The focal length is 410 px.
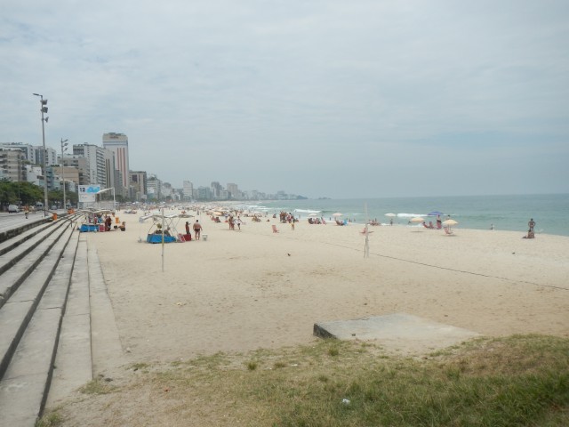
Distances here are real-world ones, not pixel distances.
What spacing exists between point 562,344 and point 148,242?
19981 mm

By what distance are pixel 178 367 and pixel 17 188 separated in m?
74.6

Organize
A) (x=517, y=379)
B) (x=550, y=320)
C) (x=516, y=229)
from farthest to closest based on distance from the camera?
(x=516, y=229)
(x=550, y=320)
(x=517, y=379)

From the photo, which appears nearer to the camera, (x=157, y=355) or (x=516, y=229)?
(x=157, y=355)

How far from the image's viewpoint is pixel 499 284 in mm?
10555

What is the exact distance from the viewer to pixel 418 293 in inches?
376

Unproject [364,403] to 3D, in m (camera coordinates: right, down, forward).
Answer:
(0.65, 1.54, 3.32)

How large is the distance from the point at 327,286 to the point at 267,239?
13.9 meters

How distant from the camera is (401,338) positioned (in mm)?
5836

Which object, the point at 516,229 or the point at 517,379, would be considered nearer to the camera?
the point at 517,379

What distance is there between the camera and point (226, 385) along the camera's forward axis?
4.03 meters

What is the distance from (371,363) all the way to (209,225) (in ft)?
121

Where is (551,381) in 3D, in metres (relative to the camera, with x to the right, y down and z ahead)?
(1.92, 1.20, 2.93)

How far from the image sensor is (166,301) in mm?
8695

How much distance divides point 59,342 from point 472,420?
17.0 feet

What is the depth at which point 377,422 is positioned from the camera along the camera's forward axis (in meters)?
2.98

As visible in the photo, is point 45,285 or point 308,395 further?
point 45,285

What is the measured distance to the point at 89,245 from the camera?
19.2 meters

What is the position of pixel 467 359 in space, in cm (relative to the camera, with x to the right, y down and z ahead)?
(188, 150, 420)

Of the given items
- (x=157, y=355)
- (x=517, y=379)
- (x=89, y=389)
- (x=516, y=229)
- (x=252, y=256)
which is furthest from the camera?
(x=516, y=229)

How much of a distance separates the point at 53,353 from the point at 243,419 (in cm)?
289

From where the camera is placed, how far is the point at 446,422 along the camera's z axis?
2834mm

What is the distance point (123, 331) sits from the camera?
654 cm
